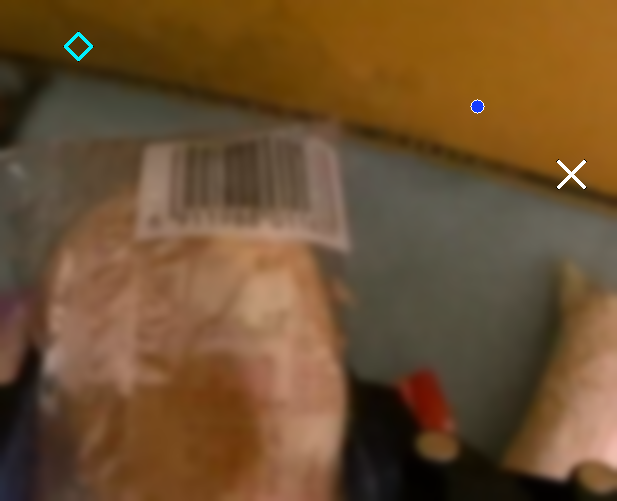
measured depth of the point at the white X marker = 135mm
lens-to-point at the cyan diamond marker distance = 143mm
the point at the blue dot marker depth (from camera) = 117mm
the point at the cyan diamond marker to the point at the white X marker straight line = 140mm
